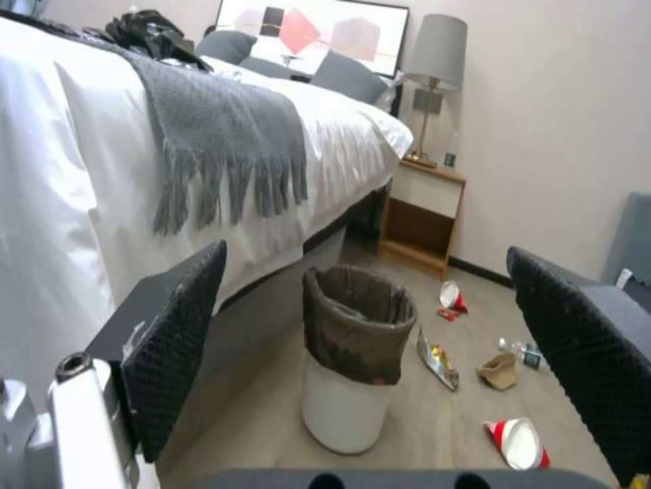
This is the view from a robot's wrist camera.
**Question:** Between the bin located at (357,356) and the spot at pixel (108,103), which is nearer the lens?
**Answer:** The spot at pixel (108,103).

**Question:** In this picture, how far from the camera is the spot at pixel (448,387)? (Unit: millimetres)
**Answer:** 1018 millimetres.

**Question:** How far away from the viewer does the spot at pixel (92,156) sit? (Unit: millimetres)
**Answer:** 351 millimetres.

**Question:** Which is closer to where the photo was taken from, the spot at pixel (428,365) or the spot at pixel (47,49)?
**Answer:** The spot at pixel (47,49).

